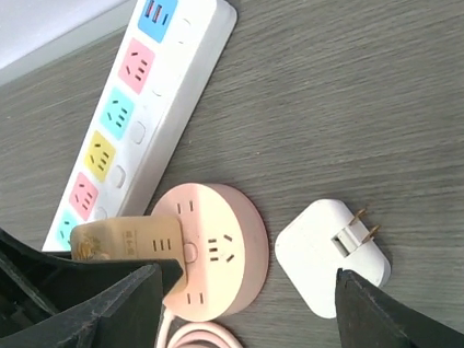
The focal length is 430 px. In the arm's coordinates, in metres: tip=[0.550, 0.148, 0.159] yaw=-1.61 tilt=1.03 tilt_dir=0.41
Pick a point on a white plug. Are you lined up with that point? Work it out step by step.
White plug: at (328, 239)
Spot straight below the gripper: (371, 257)
Error right in the picture ~ -0.025 m
Error up in the picture ~ 0.011 m
Picture right, in the arm's axes = (cos(yaw), sin(yaw)) = (cos(-1.61), sin(-1.61)) = (-0.039, -0.999)
Picture up, in the arm's axes = (-sin(yaw), cos(yaw)) = (0.999, -0.039)
Move = error right * picture right + error up * picture up = -0.025 * (-0.039, -0.999) + 0.011 * (0.999, -0.039) = (0.012, 0.025) m
Target = tip + move = (0.550, 0.148) + (0.012, 0.025) = (0.562, 0.173) m
Distance to move = sqrt(0.012**2 + 0.025**2) = 0.028 m
Lined up (within 0.02 m)? 0.028 >= 0.02, so no
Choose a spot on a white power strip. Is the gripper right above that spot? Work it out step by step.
White power strip: at (182, 23)
Spot straight below the gripper: (371, 257)
Error right in the picture ~ -0.128 m
Error up in the picture ~ 0.162 m
Picture right, in the arm's axes = (cos(yaw), sin(yaw)) = (cos(-1.61), sin(-1.61)) = (-0.039, -0.999)
Picture up, in the arm's axes = (-sin(yaw), cos(yaw)) = (0.999, -0.039)
Move = error right * picture right + error up * picture up = -0.128 * (-0.039, -0.999) + 0.162 * (0.999, -0.039) = (0.167, 0.122) m
Target = tip + move = (0.550, 0.148) + (0.167, 0.122) = (0.717, 0.270) m
Distance to move = sqrt(0.167**2 + 0.122**2) = 0.207 m
Lined up (within 0.02 m)? 0.207 >= 0.02, so no
